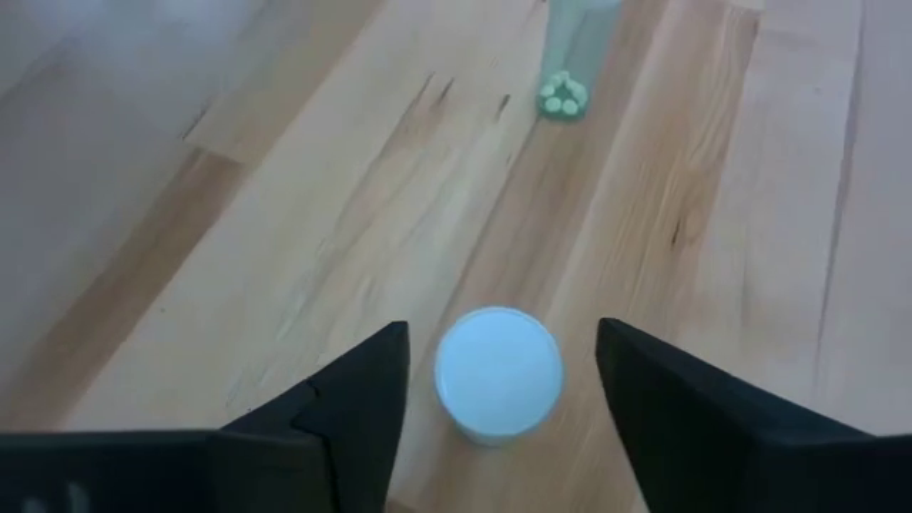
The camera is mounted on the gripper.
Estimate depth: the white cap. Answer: 9 centimetres
